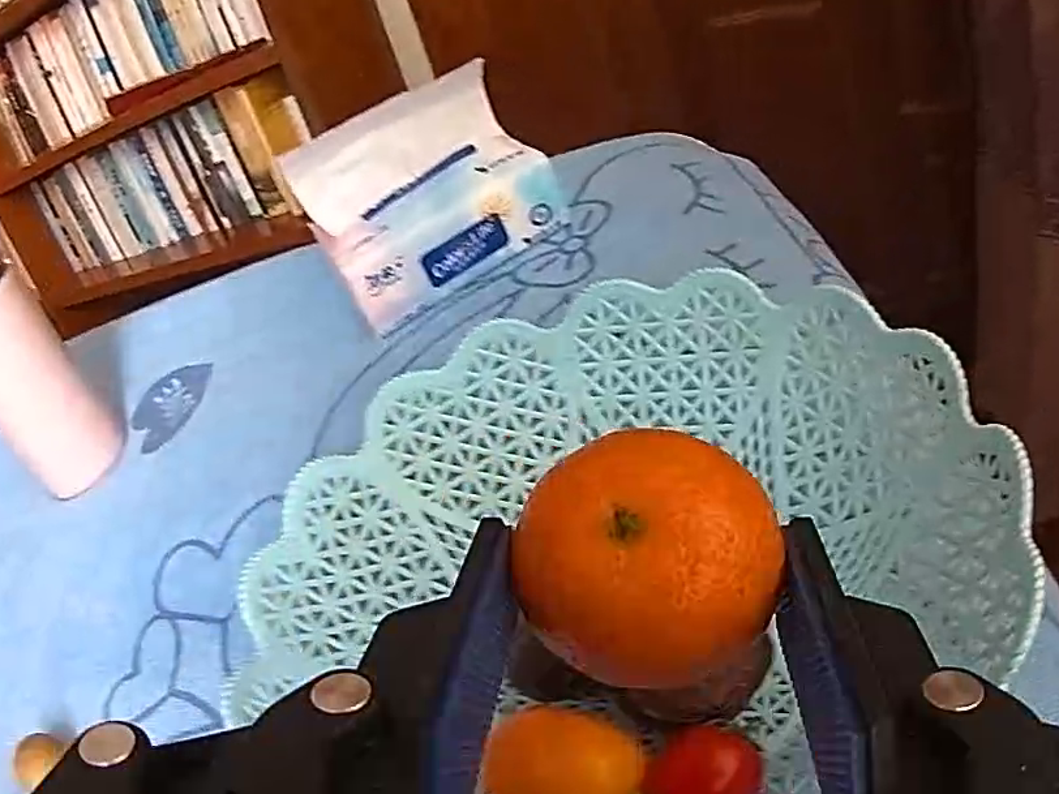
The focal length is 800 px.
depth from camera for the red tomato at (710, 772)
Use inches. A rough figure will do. The camera is 6 inches from the red tomato at (710, 772).
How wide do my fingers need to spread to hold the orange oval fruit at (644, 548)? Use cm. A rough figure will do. 4 centimetres or so.
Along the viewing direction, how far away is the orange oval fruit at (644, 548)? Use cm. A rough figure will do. Depth: 10 centimetres.
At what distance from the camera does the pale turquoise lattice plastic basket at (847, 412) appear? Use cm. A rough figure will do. Estimated at 24 centimetres.
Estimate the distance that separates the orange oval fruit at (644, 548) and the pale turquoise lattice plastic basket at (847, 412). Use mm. About 149 millimetres apart.
